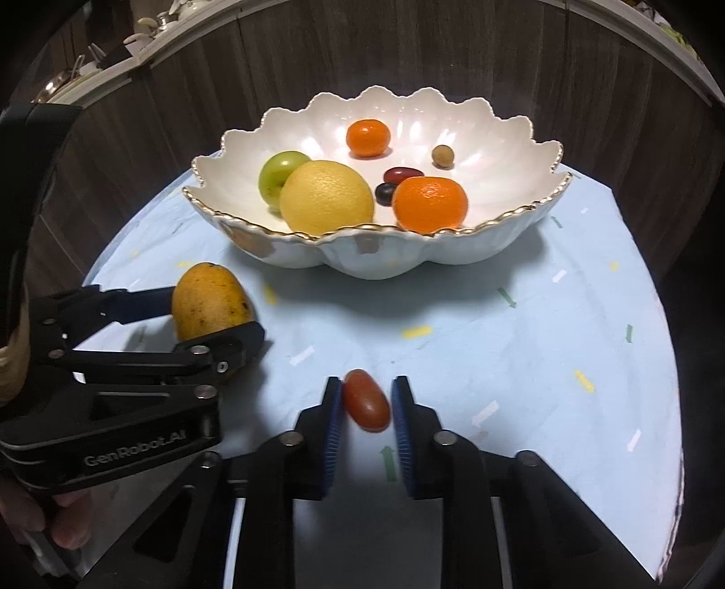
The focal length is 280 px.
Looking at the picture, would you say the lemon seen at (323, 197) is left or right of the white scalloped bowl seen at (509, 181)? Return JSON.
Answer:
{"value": "left"}
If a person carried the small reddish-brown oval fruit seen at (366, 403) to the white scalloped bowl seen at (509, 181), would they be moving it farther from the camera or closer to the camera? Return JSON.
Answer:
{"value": "farther"}
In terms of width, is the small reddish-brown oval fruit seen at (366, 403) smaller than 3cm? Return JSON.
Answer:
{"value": true}
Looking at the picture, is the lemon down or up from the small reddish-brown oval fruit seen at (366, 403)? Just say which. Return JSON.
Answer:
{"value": "up"}
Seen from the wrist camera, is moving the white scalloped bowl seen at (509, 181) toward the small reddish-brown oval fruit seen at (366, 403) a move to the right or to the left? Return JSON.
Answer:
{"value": "left"}
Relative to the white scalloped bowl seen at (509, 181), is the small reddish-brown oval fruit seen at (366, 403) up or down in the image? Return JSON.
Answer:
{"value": "down"}
